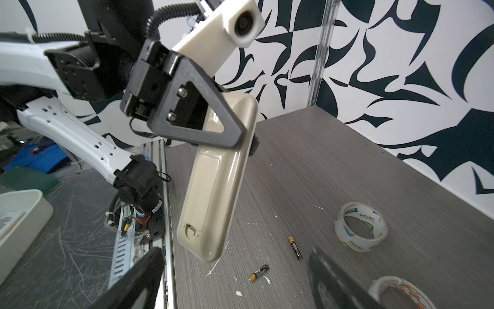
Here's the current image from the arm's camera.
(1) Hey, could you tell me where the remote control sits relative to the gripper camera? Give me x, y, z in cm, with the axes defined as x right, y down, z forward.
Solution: (-1.7, 2.3, 13.7)
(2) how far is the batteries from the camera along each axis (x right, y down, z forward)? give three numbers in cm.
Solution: (4.7, 22.2, 35.2)
